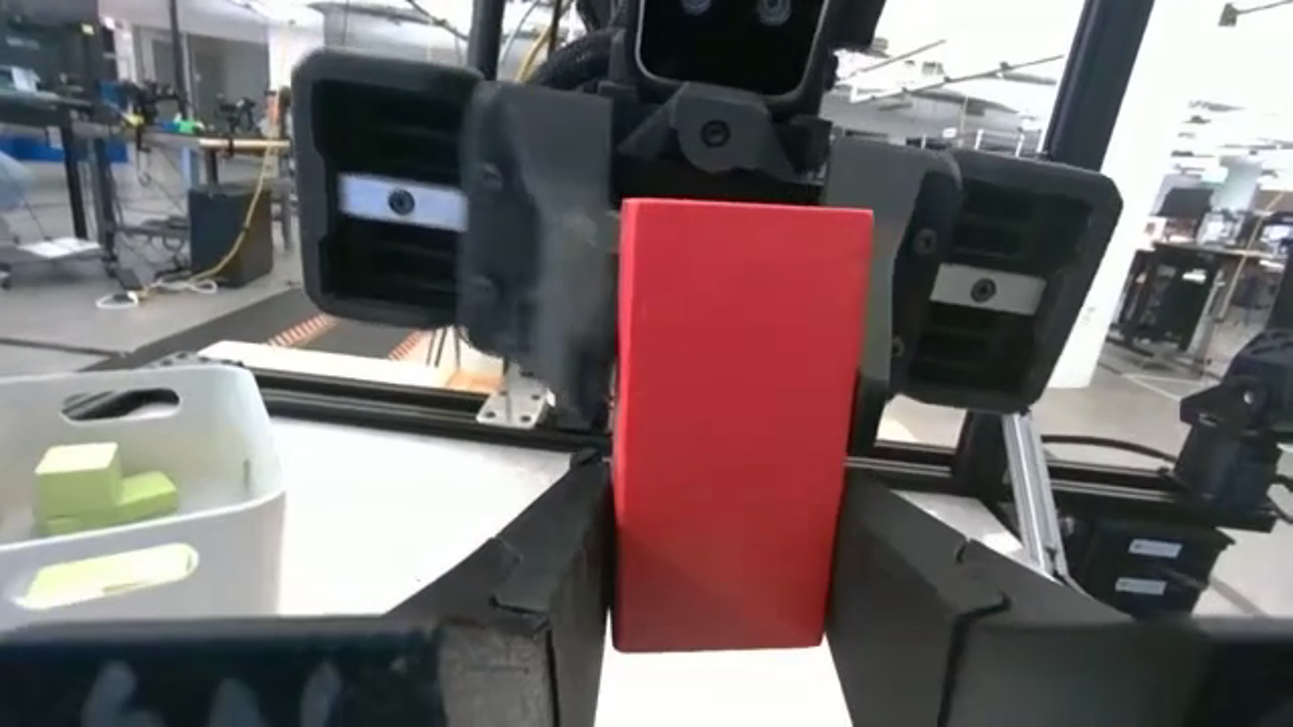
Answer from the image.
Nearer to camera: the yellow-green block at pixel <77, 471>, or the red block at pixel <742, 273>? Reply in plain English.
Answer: Of the yellow-green block at pixel <77, 471> and the red block at pixel <742, 273>, nearest the camera position is the red block.
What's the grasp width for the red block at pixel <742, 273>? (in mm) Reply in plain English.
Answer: To fit around the red block at pixel <742, 273>, the fingers should spread 30mm.
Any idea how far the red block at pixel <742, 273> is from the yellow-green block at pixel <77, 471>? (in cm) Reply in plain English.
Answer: The distance from the red block at pixel <742, 273> to the yellow-green block at pixel <77, 471> is 44.0cm.
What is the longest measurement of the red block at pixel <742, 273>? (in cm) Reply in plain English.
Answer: The true length of the red block at pixel <742, 273>, not its pixel size, is 6.0cm.
